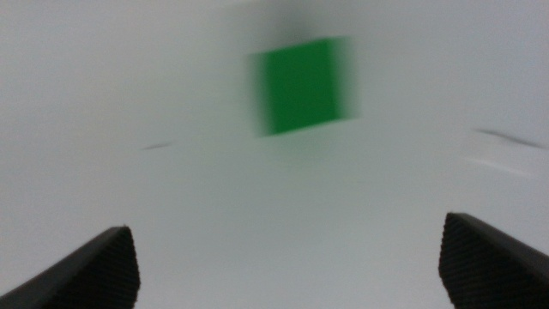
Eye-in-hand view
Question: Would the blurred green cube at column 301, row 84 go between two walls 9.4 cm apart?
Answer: Yep.

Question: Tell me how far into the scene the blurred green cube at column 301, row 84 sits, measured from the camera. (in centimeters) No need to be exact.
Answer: 23 cm.

